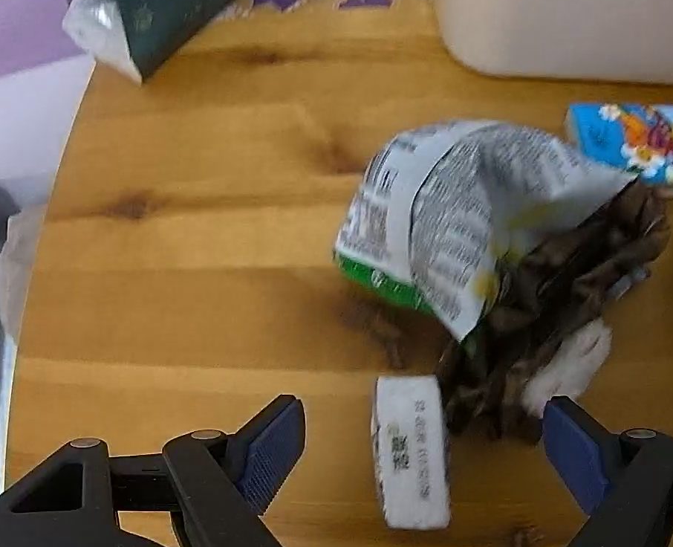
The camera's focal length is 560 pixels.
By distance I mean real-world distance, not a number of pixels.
the point at <97, 539> → the point at <501, 178> length:
15.5 centimetres.
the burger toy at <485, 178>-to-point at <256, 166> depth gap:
No burger toy in this image.
silver snack bag visible:
Yes.
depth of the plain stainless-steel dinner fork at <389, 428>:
No plain stainless-steel dinner fork in this image.
sensor-to-point at <226, 525> distance:
7.3 centimetres.
